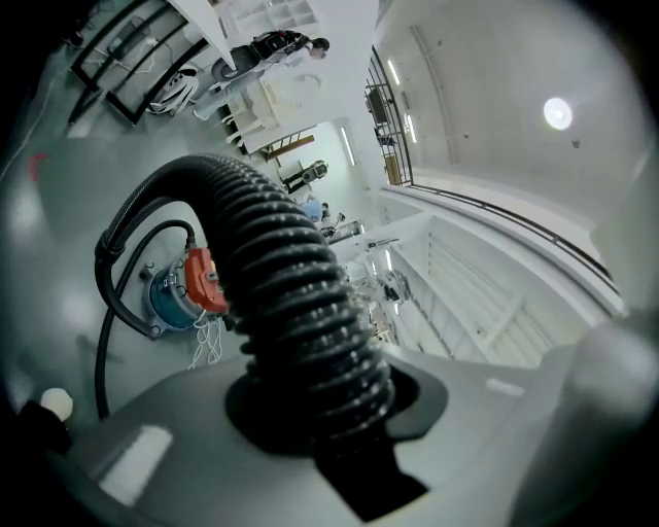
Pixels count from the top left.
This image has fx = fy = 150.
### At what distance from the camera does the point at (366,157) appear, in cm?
Its depth is about 390.2 centimeters.

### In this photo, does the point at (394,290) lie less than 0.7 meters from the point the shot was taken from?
No.

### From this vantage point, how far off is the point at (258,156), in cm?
Looks like 273.4 centimeters.

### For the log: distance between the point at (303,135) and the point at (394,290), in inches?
Roughly 163.0 inches.

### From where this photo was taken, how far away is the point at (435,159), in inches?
Around 183.6 inches.

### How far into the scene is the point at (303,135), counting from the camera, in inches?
About 125.8 inches from the camera.

